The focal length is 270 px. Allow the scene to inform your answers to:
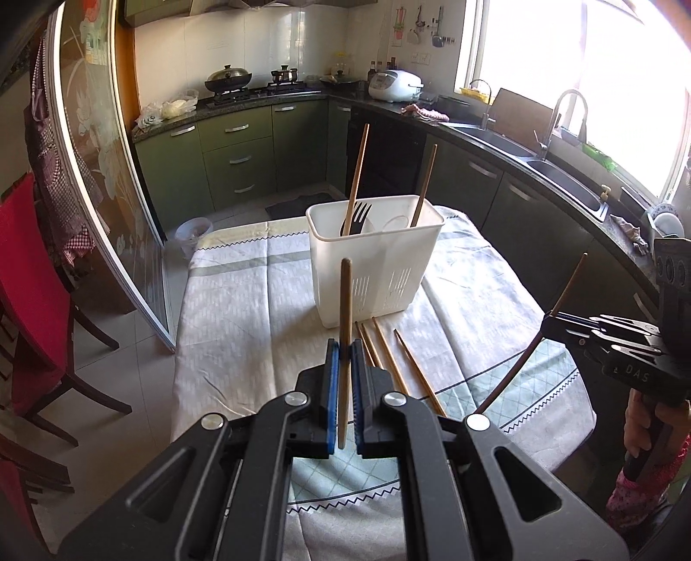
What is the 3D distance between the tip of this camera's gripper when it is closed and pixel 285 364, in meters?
0.21

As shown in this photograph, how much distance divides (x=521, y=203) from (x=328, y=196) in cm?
144.0

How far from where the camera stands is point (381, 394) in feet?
0.28

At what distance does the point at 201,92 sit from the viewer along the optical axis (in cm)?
136.1

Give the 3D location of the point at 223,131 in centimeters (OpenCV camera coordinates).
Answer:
(-71.8, -90.6, 128.5)

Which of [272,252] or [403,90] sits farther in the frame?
[403,90]

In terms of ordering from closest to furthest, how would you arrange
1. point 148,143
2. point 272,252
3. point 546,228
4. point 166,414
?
point 272,252 → point 546,228 → point 166,414 → point 148,143

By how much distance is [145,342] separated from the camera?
103.3cm

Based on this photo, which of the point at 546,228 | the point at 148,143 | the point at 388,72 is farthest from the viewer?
the point at 388,72

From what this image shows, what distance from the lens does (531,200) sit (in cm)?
71.1

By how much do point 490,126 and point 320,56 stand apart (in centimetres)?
152.0

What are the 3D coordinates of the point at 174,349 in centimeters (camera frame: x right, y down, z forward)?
(-76.4, 30.1, 100.2)

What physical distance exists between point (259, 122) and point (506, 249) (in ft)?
4.98

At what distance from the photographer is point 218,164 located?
1423 millimetres

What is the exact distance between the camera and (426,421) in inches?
2.66

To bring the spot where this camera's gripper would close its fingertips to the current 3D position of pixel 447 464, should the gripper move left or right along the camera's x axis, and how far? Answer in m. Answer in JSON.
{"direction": "right", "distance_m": 0.026}

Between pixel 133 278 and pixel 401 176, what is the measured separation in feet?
4.27

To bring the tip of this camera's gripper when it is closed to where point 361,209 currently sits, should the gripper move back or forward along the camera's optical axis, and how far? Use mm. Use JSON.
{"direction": "forward", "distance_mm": 163}

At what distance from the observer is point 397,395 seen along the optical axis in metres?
0.08

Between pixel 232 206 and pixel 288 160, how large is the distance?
49.8 cm

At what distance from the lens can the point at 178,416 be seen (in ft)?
0.82

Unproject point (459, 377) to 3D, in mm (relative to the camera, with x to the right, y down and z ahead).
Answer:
(153, 125, 312)

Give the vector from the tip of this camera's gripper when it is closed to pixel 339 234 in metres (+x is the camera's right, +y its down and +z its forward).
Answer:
(-0.004, -0.092, 0.177)

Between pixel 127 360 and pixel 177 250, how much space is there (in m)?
0.80

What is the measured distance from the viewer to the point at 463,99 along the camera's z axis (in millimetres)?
1221

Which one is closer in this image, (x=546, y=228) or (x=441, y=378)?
(x=441, y=378)

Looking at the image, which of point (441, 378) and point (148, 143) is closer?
point (441, 378)
